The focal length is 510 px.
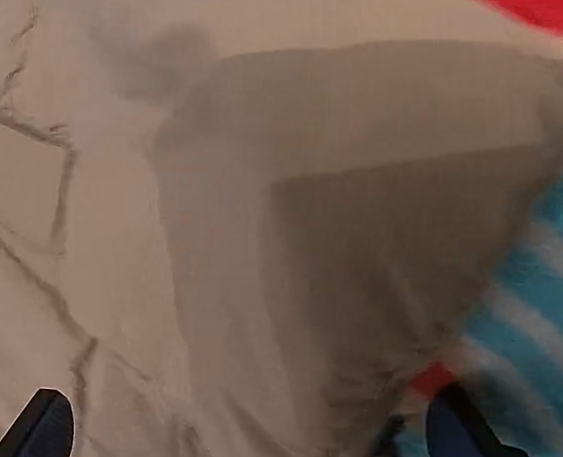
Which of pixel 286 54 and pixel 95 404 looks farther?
pixel 95 404

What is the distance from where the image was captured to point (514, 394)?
0.302ft

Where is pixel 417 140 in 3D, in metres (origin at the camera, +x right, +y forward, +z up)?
(0.021, 0.077, 0.014)

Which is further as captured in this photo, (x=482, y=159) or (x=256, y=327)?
(x=256, y=327)

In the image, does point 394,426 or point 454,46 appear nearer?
point 454,46

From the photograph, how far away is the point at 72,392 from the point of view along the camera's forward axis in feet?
0.502

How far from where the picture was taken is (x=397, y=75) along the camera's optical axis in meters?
0.078

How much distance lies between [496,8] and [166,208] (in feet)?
0.250

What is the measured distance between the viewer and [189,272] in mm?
108

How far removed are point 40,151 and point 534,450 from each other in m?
0.143

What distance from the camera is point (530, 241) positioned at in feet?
0.274

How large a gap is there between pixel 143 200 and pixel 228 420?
2.13 inches

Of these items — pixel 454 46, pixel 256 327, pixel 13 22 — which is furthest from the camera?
pixel 13 22

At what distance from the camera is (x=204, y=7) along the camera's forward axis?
0.299ft

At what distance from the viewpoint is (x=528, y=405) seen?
0.091 metres

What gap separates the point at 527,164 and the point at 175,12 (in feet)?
0.231

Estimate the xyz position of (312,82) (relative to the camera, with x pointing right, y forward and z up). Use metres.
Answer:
(0.005, 0.083, 0.024)

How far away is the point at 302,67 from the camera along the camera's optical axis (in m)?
0.083

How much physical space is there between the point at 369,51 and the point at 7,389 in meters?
0.197

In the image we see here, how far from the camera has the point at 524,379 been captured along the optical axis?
90 millimetres

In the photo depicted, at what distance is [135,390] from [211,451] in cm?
2.9

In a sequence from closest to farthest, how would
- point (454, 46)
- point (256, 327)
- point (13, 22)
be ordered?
point (454, 46) < point (256, 327) < point (13, 22)

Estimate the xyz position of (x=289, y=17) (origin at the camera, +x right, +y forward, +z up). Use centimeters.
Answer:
(0.2, 8.5, 3.7)
